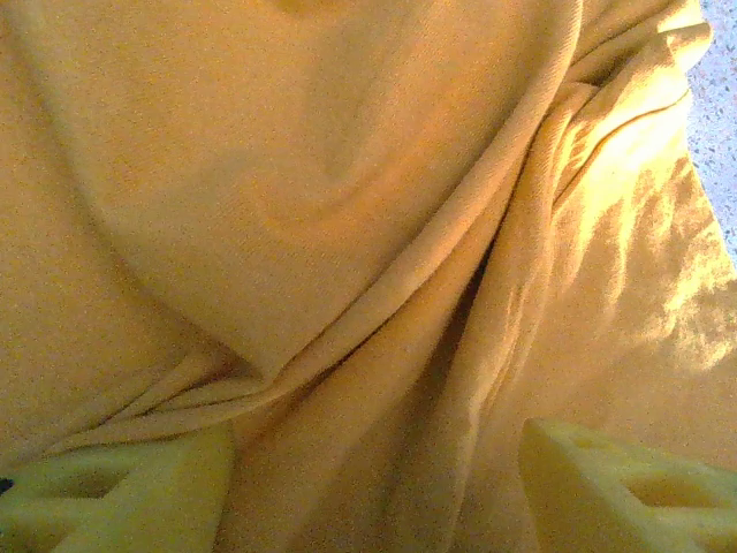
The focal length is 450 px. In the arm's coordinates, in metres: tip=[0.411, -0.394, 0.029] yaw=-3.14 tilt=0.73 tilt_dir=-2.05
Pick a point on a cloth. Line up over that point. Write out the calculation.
Cloth: pixel (374, 233)
Going straight down, the gripper lands at: (366, 436)
Offset right in the picture ≈ 0.000 m
Offset up in the picture ≈ 0.045 m
Picture right, in the arm's axes = (cos(yaw), sin(yaw)) = (cos(-3.14), sin(-3.14)) = (-1.000, -0.002)
Picture up, in the arm's axes = (-sin(yaw), cos(yaw)) = (0.002, -1.000)
Move = offset right × picture right + offset up × picture up = 0.000 × (-1.000, -0.002) + 0.045 × (0.002, -1.000) = (0.000, -0.045) m
Target = tip + move = (0.411, -0.394) + (0.000, -0.045) = (0.411, -0.439) m
Length of the move = √(0.000² + (-0.045)²) = 0.045 m
Already lined up (within 0.02 m)? 0.045 ≥ 0.02, so no
